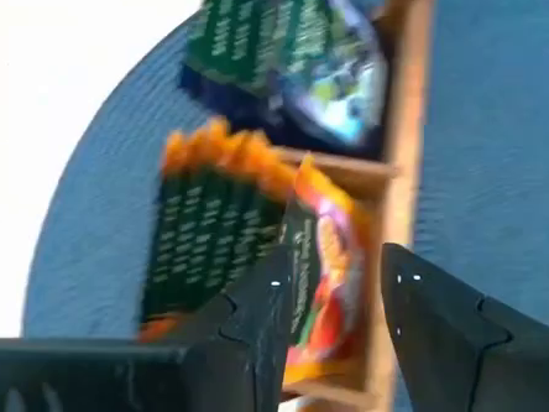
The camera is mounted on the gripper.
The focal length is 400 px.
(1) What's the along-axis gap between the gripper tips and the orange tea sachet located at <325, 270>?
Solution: 17 millimeters
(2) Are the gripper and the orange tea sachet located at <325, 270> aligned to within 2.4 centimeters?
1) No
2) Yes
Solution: 2
